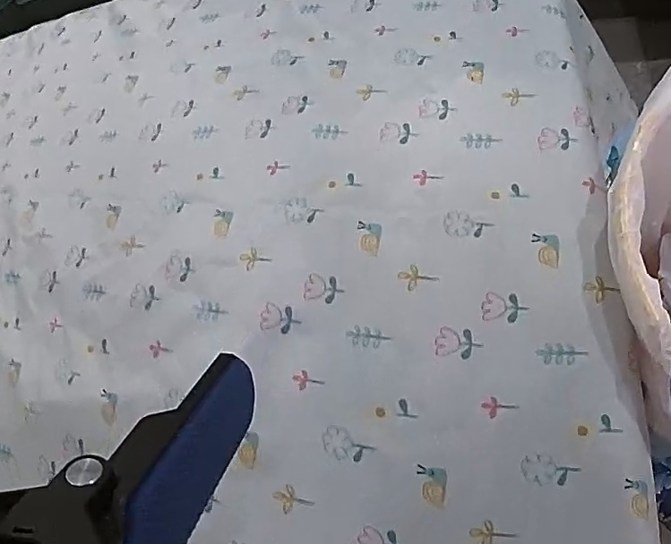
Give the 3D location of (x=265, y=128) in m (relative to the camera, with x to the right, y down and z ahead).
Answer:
(-0.050, -0.097, 0.369)

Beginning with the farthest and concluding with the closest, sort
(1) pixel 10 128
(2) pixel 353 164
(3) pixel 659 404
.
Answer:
(1) pixel 10 128 > (2) pixel 353 164 > (3) pixel 659 404

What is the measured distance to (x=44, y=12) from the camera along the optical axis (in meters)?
0.941

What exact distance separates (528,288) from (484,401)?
0.207 ft

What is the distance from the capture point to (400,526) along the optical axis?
24.4 cm

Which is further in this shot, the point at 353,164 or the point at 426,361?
the point at 353,164

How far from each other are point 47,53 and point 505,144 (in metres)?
0.498

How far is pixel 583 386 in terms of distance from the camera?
242 millimetres

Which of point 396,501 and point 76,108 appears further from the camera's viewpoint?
point 76,108

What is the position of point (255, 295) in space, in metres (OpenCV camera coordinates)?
(-0.046, 0.014, 0.318)

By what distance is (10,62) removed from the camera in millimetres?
536

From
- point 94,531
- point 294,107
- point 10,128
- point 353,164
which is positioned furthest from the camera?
point 10,128

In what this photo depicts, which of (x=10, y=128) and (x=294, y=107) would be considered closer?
(x=294, y=107)

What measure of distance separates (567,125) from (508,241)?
8.6cm

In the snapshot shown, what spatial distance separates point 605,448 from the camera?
227 millimetres

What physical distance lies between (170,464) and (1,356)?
0.353m

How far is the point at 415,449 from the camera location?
257mm

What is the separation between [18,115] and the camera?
0.480m

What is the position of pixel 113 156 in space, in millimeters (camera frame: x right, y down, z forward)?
(-179, -84, 405)

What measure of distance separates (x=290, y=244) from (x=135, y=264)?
0.113 meters

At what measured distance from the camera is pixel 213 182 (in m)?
0.362

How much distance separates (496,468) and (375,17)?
32.6 cm

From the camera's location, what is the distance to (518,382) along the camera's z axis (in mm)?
254
